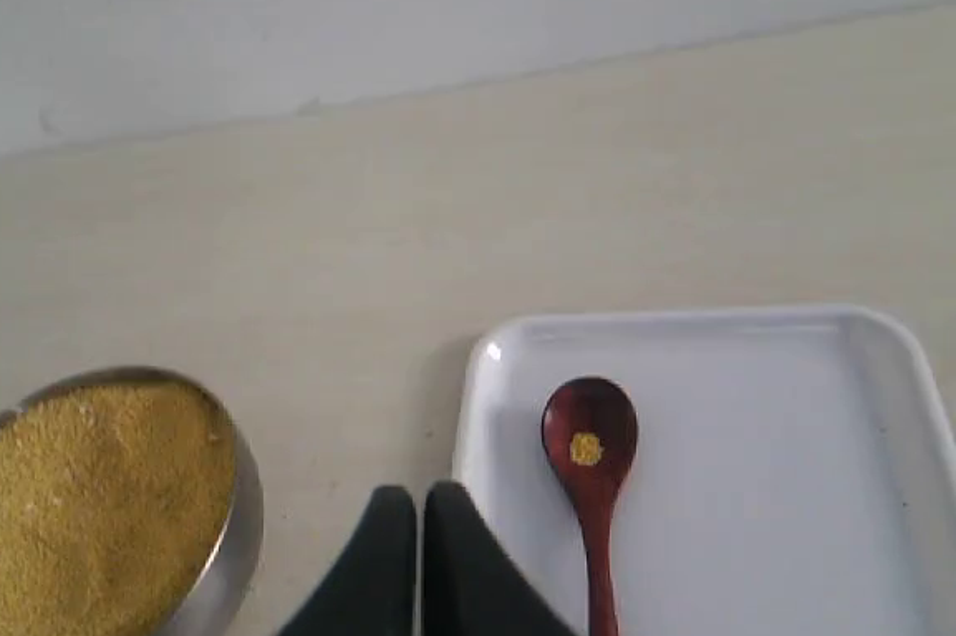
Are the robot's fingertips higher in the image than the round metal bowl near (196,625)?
yes
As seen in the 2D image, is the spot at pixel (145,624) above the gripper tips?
no
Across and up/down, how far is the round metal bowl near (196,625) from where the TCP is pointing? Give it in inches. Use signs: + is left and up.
(+3.0, -4.9)
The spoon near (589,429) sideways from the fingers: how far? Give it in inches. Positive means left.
-3.0
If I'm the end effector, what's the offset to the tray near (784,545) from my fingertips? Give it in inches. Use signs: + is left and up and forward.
(-5.6, -4.7, +6.5)
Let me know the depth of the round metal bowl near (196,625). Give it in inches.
11.2
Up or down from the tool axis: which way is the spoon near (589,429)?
down
